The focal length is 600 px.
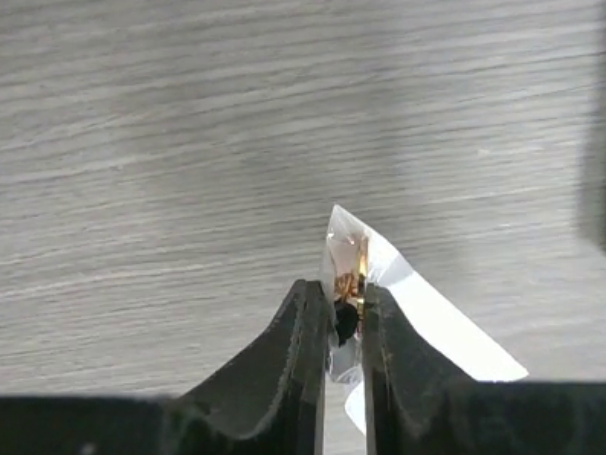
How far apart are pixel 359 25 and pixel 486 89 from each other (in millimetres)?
43

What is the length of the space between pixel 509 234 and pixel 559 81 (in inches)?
1.99

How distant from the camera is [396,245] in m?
0.194

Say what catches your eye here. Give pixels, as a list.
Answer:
- white paper slip (435, 333)

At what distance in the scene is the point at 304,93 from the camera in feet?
0.583

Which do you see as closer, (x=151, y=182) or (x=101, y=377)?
(x=151, y=182)

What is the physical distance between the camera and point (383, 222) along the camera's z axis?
0.627 ft

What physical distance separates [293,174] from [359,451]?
0.357 ft

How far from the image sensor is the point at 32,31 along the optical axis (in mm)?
173

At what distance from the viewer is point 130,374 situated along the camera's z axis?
0.211 metres

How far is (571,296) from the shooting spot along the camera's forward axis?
7.86 inches

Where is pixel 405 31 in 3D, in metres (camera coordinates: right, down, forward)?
(0.030, -0.057, 0.171)

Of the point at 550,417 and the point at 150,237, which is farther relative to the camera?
the point at 150,237

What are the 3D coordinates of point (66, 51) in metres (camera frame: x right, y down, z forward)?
(-0.066, -0.050, 0.174)

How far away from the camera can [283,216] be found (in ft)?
0.626

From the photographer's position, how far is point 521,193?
187 millimetres

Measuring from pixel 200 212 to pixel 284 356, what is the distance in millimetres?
102
